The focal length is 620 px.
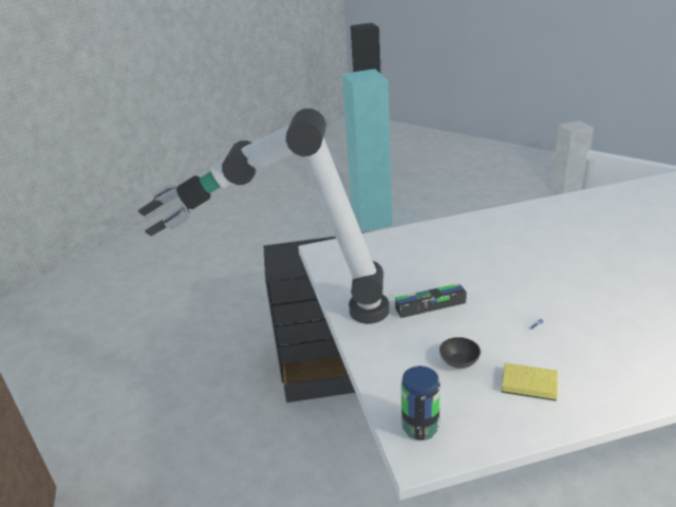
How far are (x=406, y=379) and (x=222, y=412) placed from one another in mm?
1541

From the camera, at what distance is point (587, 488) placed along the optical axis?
6.976 ft

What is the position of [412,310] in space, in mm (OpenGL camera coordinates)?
(189, -143, -1571)

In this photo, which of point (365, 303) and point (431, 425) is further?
point (365, 303)

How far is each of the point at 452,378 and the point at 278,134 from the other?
66.7 centimetres

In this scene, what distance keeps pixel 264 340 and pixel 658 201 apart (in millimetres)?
1758

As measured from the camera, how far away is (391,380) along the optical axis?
4.564 ft

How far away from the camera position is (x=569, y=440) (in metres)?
1.216

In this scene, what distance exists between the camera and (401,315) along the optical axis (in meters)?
1.570

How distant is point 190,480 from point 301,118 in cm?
154.6

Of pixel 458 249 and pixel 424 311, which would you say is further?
pixel 458 249

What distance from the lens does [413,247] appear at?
6.095 feet

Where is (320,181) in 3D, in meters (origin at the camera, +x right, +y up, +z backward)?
(-0.039, 0.162, -1.383)

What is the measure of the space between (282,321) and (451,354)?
1.146 metres

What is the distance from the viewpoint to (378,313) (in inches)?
61.04

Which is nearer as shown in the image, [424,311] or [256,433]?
[424,311]

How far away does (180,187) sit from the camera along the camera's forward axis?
4.852ft

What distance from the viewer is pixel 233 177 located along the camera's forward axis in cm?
146.0

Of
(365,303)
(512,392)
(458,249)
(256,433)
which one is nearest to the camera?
(512,392)

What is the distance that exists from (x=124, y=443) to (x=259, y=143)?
62.59 inches

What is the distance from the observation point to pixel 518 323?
1.526m

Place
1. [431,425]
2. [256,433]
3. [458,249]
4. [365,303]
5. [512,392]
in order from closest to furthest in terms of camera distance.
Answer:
[431,425] < [512,392] < [365,303] < [458,249] < [256,433]

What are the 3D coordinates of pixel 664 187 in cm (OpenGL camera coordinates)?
(108.9, 22.0, -206.2)
